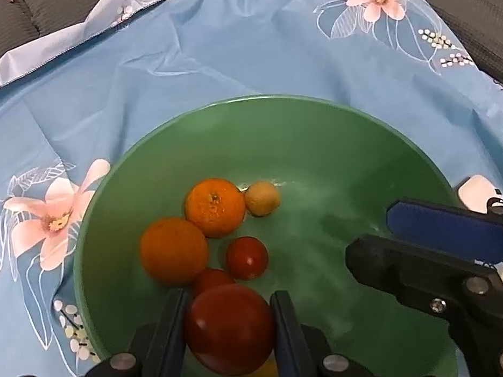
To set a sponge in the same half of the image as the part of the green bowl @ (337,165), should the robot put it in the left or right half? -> Right
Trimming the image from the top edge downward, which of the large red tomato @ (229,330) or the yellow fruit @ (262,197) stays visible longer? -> The large red tomato
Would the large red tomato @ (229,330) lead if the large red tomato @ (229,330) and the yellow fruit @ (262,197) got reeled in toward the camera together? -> Yes
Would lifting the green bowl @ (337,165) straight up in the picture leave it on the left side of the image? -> No
